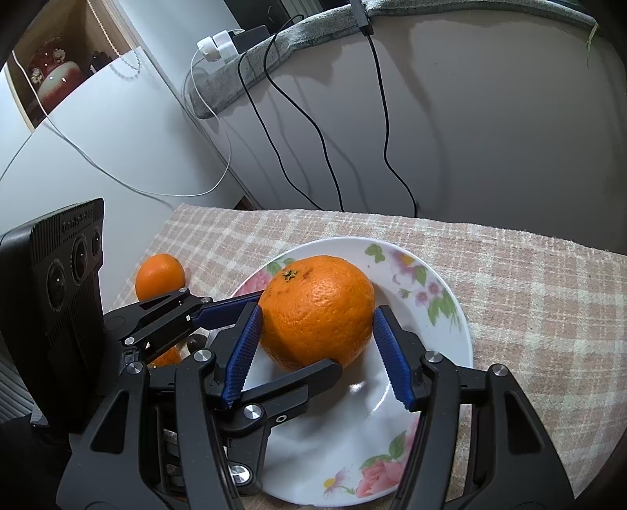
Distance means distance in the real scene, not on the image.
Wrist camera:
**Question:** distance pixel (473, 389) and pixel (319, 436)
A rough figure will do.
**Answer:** around 4 inches

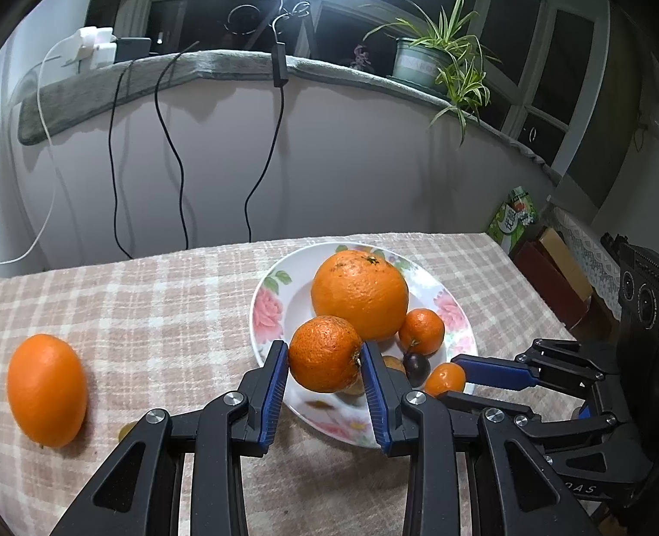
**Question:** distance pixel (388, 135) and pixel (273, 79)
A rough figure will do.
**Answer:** around 9 inches

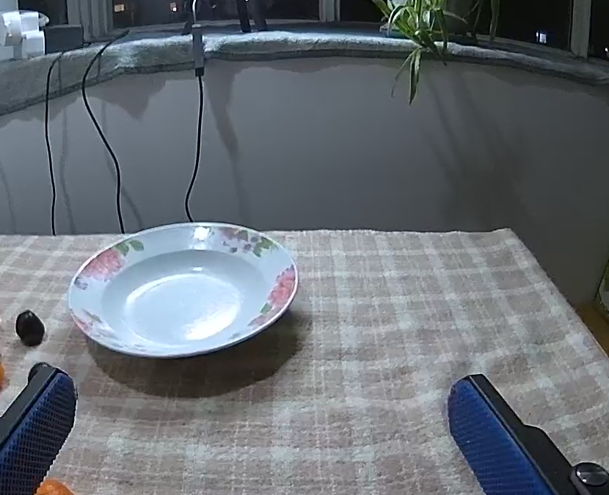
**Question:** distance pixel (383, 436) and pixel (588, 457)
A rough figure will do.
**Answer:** around 5 inches

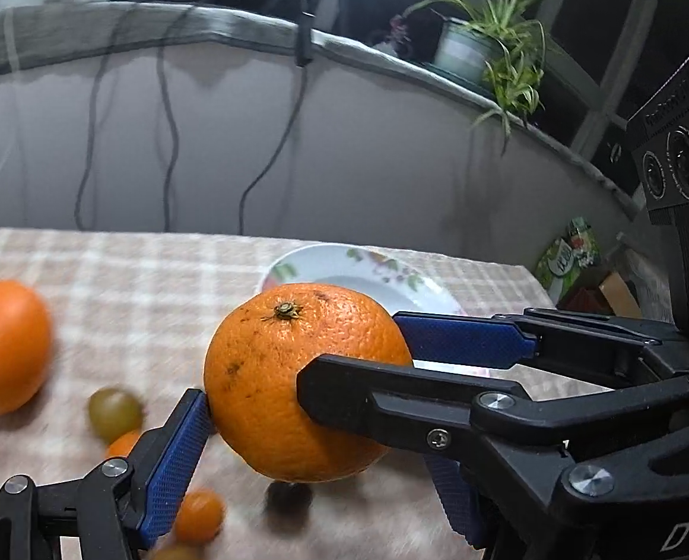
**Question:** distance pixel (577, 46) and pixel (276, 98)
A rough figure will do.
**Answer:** around 69 inches

